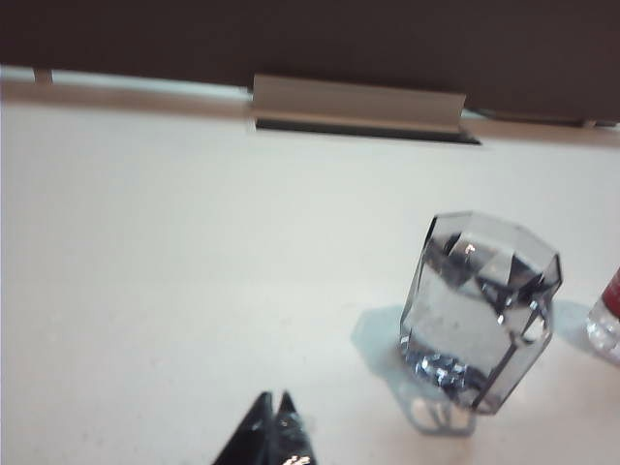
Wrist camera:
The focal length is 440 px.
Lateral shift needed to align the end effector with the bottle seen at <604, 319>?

right: 0.232 m

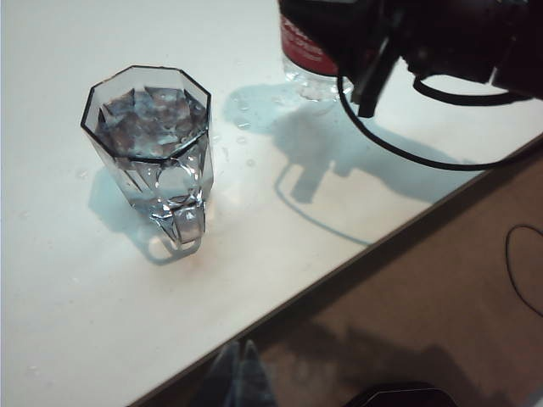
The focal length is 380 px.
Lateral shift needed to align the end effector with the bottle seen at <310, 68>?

right: 0.033 m

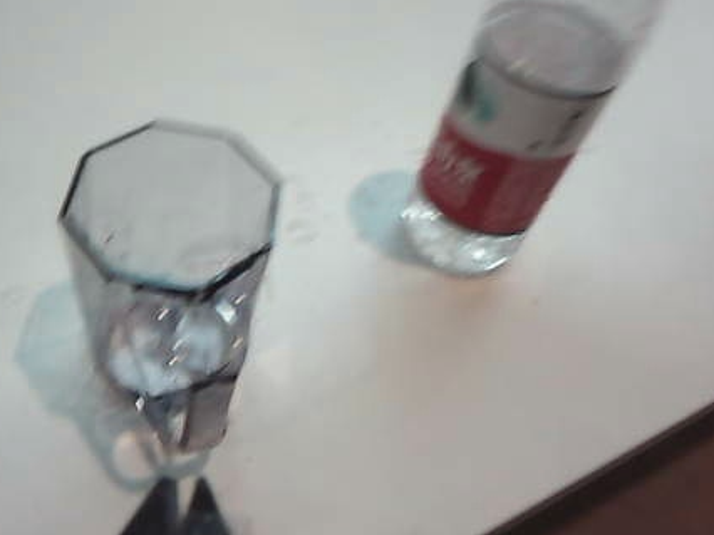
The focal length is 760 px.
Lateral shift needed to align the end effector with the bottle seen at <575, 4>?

right: 0.127 m

